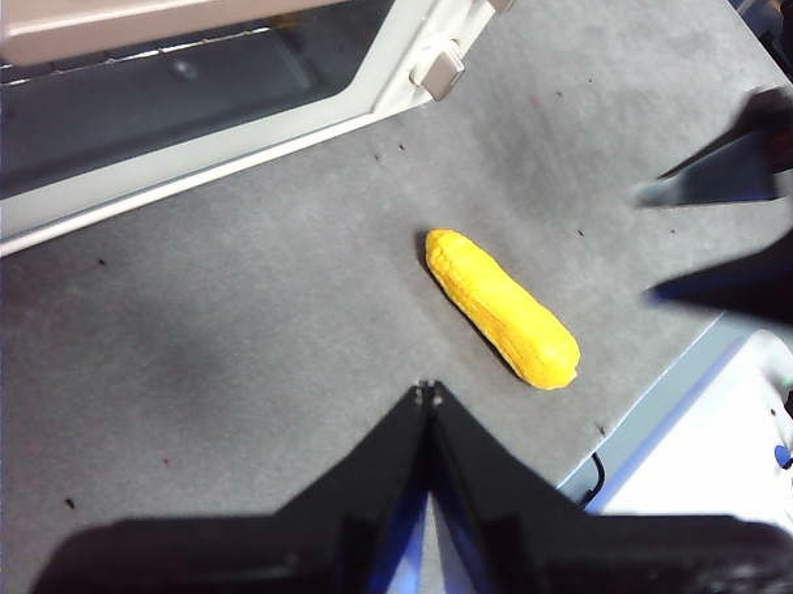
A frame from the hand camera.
Question: How far forward of the tool tip is the oven near (152, 105), along the tool axis, in centimeters? Return JSON.
Answer: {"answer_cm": 18.9}

Question: Say the move that gets the fingers lined up with the oven near (152, 105). Give it in centimeters. Return JSON. Count right and down as positive.
Answer: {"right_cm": -13.2, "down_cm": -5.0}

